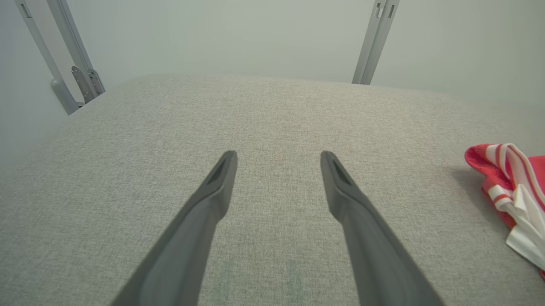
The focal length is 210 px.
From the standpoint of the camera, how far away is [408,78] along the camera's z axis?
0.70 metres

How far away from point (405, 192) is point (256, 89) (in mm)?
261

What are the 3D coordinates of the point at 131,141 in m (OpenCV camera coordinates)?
(-0.163, -0.007, 0.238)

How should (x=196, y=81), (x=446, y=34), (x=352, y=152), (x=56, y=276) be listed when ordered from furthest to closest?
1. (x=446, y=34)
2. (x=196, y=81)
3. (x=352, y=152)
4. (x=56, y=276)

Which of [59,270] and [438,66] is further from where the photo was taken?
[438,66]

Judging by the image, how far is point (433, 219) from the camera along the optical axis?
0.595ft

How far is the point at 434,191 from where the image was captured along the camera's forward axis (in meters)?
0.20

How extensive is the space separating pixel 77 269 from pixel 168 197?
0.08m

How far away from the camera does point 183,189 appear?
19.3cm

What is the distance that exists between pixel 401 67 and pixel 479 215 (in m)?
0.63

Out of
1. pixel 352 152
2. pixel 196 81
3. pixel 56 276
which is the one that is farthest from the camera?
pixel 196 81

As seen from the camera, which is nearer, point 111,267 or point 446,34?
point 111,267

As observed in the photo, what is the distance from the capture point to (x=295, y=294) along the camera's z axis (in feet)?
0.46

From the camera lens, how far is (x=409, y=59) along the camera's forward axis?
652mm

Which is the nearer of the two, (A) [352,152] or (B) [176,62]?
(A) [352,152]

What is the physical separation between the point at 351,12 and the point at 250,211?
0.63 metres

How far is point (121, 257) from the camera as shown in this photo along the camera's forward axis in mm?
150

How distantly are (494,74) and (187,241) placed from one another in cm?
104.8

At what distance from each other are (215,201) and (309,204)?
12.4 cm

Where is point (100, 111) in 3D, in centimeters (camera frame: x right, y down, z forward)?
(-24.6, -5.3, 29.0)

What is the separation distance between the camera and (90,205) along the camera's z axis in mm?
176

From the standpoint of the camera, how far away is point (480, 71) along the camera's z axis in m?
0.67

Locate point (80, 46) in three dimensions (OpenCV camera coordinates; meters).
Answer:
(-0.620, -0.330, 0.641)
